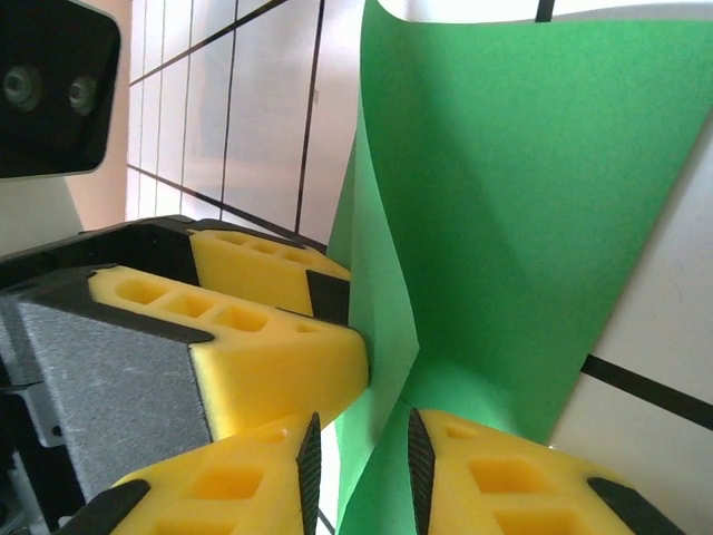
Operator: Please compare the spot at pixel (197, 468) and the spot at pixel (262, 331) and say which is nearer to the camera.
Robot: the spot at pixel (197, 468)
Operator: Which of the spot at pixel (22, 479) and the spot at pixel (695, 372) is at the greater distance from the camera?
Robot: the spot at pixel (22, 479)
Operator: What is the distance between the spot at pixel (262, 331) and the spot at pixel (695, 372), measured point to point? A rough figure will do.
Robot: approximately 78mm
Operator: Depth reading at the spot at pixel (539, 348)? A rough figure will do.
Robot: approximately 93mm
Operator: Check the photo: how much farther is the spot at pixel (81, 252) than the spot at pixel (705, 127)? A rough figure will do.
Robot: approximately 53mm
Operator: what is distance between the spot at pixel (197, 468) and the spot at pixel (539, 348)
A rough figure will do.
Robot: approximately 70mm
